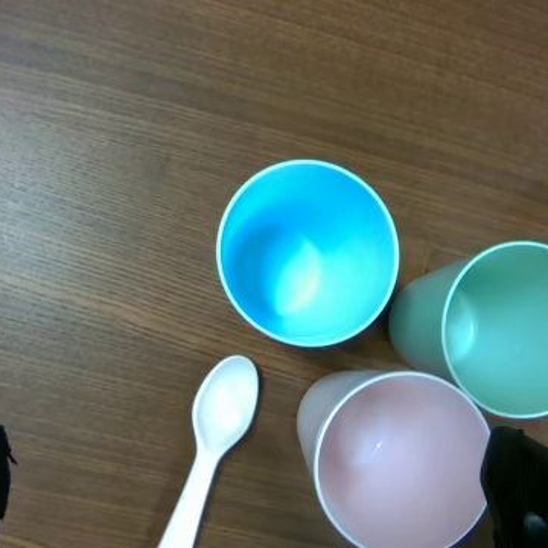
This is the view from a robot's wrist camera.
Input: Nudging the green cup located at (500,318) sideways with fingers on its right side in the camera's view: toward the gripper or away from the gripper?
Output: toward the gripper
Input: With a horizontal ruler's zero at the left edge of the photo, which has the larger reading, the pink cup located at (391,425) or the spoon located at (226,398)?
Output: the pink cup
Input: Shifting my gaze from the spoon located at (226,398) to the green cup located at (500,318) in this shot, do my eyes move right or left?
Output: right
